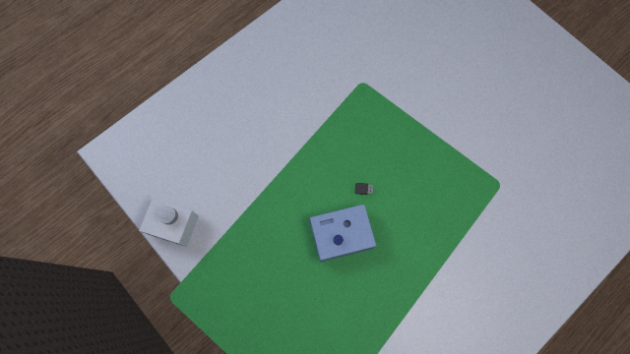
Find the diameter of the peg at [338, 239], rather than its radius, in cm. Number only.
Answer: 1.6
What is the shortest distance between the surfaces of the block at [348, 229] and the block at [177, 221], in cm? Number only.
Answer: 18.8
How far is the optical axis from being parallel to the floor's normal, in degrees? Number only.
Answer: 16
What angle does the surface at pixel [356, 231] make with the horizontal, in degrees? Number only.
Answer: 0
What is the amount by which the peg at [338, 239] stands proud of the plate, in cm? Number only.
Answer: 0.8
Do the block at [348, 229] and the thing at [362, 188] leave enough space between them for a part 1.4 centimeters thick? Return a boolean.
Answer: true
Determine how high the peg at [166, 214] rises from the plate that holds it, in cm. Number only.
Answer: 1.5
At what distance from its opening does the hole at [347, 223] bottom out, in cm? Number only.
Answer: 1.7
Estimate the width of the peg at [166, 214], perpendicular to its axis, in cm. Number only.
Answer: 2.8
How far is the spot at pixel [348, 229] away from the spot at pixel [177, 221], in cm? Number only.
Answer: 27.1
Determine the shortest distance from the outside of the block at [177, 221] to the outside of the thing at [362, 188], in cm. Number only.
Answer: 26.8
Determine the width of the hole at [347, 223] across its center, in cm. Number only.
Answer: 1.2
